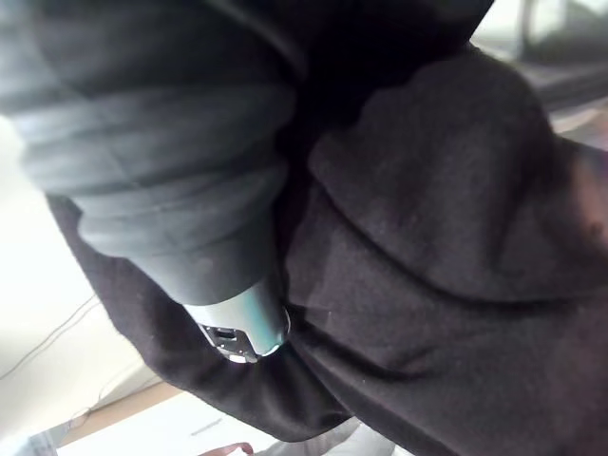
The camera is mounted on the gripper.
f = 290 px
[INFO] the spot at (x=575, y=177) camera range: 3.1 in
[INFO] depth reading for the spot at (x=202, y=224): 2.5 in
[INFO] est. distance the spot at (x=202, y=224) to the spot at (x=137, y=262): 0.9 in
